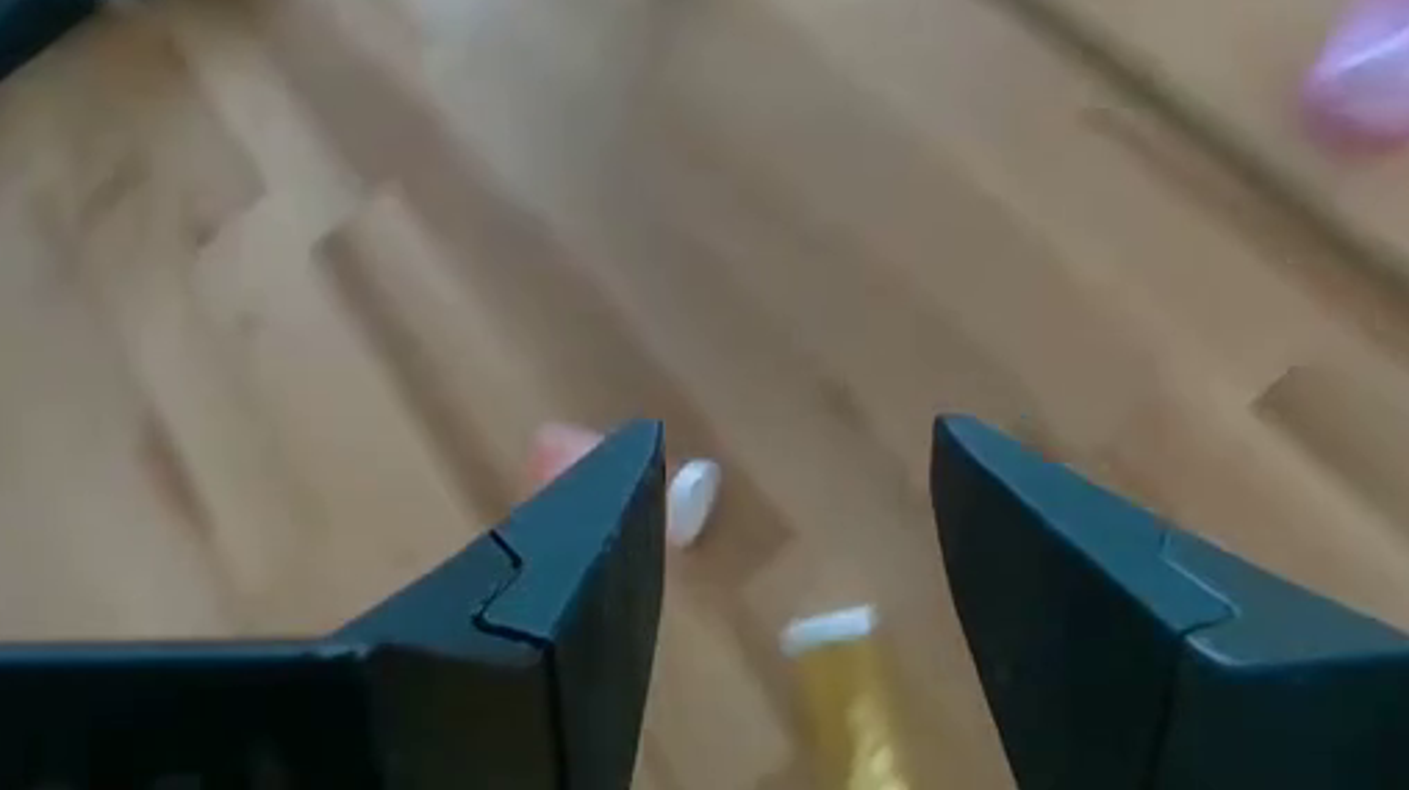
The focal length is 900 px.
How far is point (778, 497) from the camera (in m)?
0.306
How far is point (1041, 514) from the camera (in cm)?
7.7
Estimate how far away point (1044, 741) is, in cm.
7.8
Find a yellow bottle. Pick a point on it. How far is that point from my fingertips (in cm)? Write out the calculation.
Where the fingertips would meet: pixel (815, 448), depth ~ 10.9 cm
Yellow bottle: pixel (847, 686), depth ~ 28.1 cm
Forward = object depth - fingertip depth = 28.1 - 10.9 = 17.2 cm
Right of the fingertips ~ 2.7 cm
Down from the fingertips ~ 10.4 cm
Straight-line distance = sqrt(forward**2 + right**2 + down**2) = sqrt(17.2**2 + 2.7**2 + 10.4**2) = 20.3 cm
